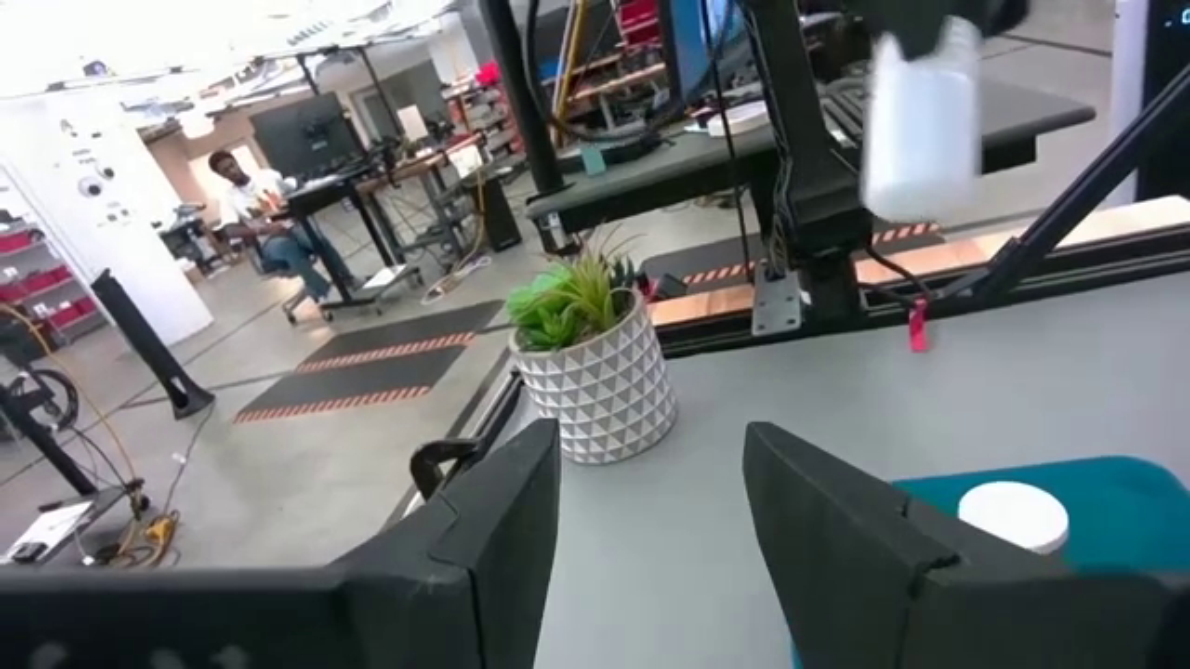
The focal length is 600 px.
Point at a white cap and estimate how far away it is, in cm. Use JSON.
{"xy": [1006, 508], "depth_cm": 29.3}
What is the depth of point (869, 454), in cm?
44.7
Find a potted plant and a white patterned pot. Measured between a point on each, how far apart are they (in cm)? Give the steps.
Potted plant: at (584, 337), depth ≈ 51.3 cm
White patterned pot: at (597, 383), depth ≈ 50.4 cm
Difference across the image ≈ 4.0 cm
Depth difference = 51.3 - 50.4 = 0.9 cm
Straight-line distance = √(difference across the image² + depth difference²) = √(4.0² + 0.9²) = 4.1 cm
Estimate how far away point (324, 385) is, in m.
3.194
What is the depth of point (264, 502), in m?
2.356
